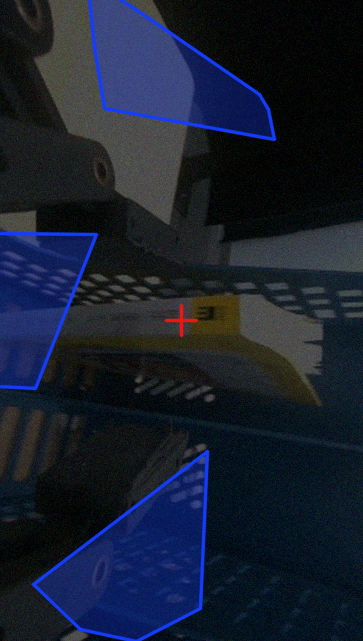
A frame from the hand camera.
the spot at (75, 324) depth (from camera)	0.154 m
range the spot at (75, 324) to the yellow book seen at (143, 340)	0.035 m
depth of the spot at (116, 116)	0.389 m
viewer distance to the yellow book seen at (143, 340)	0.143 m
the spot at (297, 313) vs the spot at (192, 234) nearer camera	the spot at (297, 313)
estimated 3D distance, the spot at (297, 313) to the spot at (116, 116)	0.329 m
